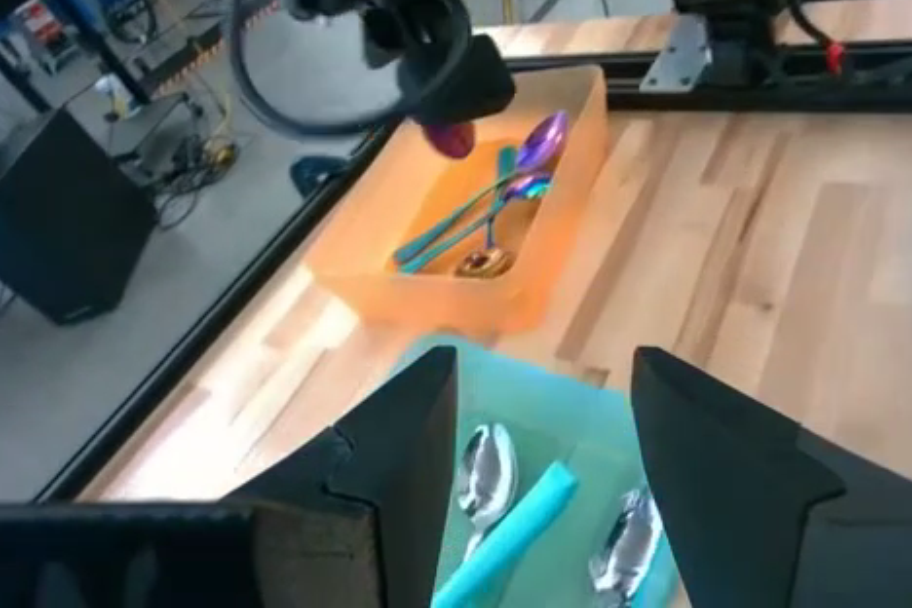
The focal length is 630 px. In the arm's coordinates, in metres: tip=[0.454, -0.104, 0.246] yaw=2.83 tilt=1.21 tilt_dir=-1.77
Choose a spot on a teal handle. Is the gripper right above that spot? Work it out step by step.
Teal handle: at (515, 521)
Where the gripper would land: below the picture
Gap right in the picture ≈ -0.063 m
Gap up in the picture ≈ 0.088 m
Picture right, in the arm's axes = (cos(yaw), sin(yaw)) = (cos(2.83), sin(2.83)) = (-0.952, 0.307)
Picture up, in the arm's axes = (-sin(yaw), cos(yaw)) = (-0.307, -0.952)
Move = gap right × picture right + gap up × picture up = -0.063 × (-0.952, 0.307) + 0.088 × (-0.307, -0.952) = (0.033, -0.103) m
New position = tip + move = (0.454, -0.104) + (0.033, -0.103) = (0.487, -0.207) m
Distance to move = √(0.033² + (-0.103)²) = 0.108 m
Lined up (within 0.02 m)? 0.108 ≥ 0.02, so no
